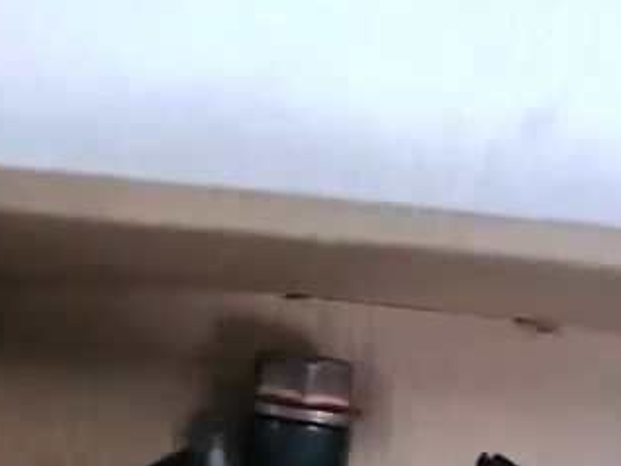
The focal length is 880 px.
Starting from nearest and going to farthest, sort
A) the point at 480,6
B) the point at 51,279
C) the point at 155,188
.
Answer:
the point at 155,188, the point at 51,279, the point at 480,6

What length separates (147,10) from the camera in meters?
0.15

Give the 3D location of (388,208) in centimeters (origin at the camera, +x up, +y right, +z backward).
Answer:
(0.3, 0.8, -9.7)

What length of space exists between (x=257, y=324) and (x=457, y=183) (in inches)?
1.65

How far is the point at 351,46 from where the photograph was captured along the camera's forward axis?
0.15 metres

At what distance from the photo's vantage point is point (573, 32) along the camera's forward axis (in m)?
0.16

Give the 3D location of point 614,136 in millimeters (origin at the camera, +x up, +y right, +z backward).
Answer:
(16, 53, -159)

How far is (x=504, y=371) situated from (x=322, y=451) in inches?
1.59

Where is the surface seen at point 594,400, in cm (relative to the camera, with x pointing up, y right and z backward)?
(-2.9, 4.9, -15.2)

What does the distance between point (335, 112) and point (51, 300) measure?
5.6cm

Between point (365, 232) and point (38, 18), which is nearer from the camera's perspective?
point (365, 232)

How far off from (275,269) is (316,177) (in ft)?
0.12

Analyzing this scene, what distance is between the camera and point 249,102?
5.89 inches

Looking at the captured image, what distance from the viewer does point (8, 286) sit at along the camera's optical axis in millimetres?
138

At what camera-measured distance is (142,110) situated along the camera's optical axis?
147 millimetres

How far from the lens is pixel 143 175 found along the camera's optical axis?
0.14m

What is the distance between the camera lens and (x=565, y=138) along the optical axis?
158 mm

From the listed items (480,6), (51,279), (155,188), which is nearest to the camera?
(155,188)

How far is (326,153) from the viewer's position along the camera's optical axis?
0.494 feet

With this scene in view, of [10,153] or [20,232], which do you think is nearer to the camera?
[20,232]

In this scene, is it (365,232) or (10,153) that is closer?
(365,232)

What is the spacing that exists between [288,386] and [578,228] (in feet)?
0.16
